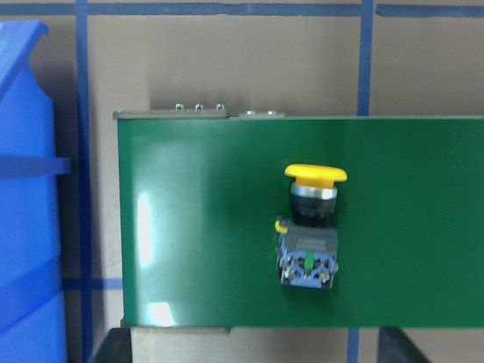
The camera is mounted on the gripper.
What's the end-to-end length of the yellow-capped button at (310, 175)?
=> Maybe 4.2 cm.
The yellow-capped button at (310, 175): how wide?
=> 1.5 cm, roughly.
